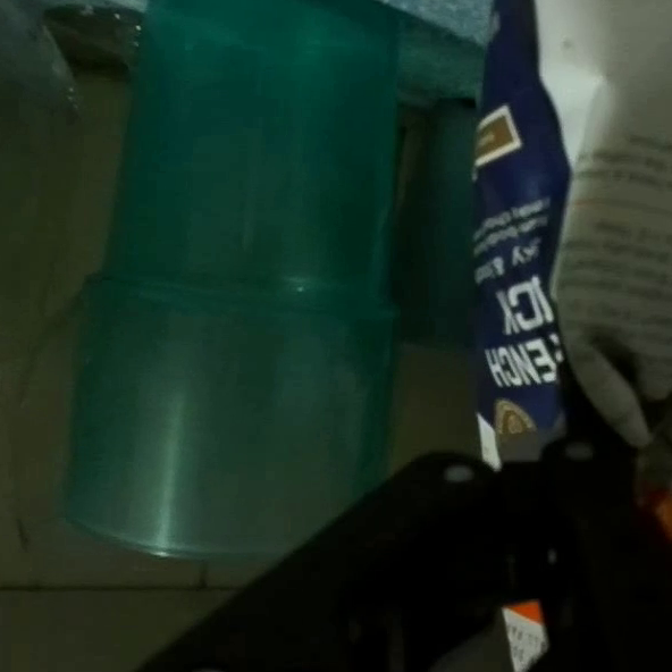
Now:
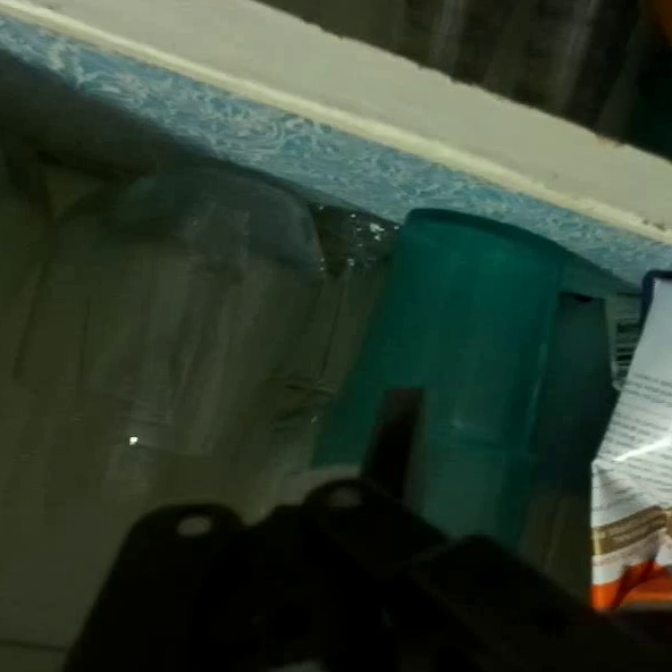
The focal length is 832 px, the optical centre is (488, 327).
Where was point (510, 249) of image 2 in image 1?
[283, 15]
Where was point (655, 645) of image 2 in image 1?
on the gripper
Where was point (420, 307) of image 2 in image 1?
[166, 117]
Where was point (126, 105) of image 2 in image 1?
out of view
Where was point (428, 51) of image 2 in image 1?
out of view
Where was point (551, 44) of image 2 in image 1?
out of view
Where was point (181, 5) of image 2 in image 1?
out of view
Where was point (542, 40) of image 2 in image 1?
out of view
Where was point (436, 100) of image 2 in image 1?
out of view
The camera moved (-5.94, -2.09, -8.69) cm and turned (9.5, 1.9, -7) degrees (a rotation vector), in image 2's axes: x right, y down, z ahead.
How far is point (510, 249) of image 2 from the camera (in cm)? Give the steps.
Match in image 1: (283, 15)
Lens distortion: small
With the camera's turn undone = (283, 15) rotated by (-9.5, -1.9, 7) degrees = (294, 139)
Disparity in x = 294 - 510 = -216 px
Pixels from centre = 294 - 488 = -194 px
Depth = (focal length * move right - pixels from centre * move ahead) / disparity = (832 * (-5.94) - (-194) * (-8.69)) / (-216) = (-4942.08 - 1685.86) / (-216) = -6627.94 / (-216) = 30.7 cm
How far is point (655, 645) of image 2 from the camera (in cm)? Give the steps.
Match in image 1: it moves with the camera, so can't triangulate
Depth ≈ 8.1 cm
